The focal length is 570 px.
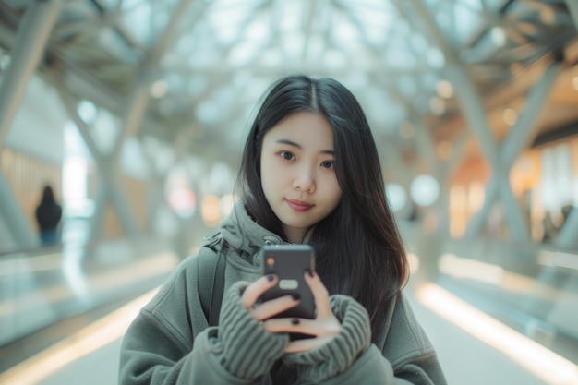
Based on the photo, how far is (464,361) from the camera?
6.15 meters

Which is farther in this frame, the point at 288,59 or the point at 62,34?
the point at 288,59

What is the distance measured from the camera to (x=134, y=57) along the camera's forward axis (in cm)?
1917

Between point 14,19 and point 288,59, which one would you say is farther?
point 288,59

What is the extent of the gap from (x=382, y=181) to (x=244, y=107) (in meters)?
36.6

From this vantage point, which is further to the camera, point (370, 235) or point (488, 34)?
point (488, 34)

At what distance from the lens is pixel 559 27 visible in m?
14.9

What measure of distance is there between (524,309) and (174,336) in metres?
7.28

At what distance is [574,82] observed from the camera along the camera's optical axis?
18.6 m

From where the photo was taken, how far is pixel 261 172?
6.68 feet

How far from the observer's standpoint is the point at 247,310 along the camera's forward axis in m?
1.49

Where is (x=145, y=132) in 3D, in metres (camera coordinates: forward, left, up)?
(30.17, 7.63, 3.19)

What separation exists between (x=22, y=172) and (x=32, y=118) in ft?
7.45

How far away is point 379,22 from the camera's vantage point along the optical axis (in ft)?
85.6

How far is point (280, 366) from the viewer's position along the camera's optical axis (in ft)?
5.69

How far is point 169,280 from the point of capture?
6.19 ft

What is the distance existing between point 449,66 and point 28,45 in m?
12.2

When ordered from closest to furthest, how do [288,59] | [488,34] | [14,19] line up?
[14,19] → [488,34] → [288,59]

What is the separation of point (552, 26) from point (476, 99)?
3.39 meters

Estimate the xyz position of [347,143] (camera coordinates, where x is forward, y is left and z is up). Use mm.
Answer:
(1894, -196, 163)

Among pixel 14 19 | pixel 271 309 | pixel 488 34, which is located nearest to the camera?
pixel 271 309

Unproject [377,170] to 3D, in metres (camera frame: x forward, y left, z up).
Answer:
(1.97, -0.31, 0.08)

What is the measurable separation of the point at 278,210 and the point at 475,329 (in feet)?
21.2
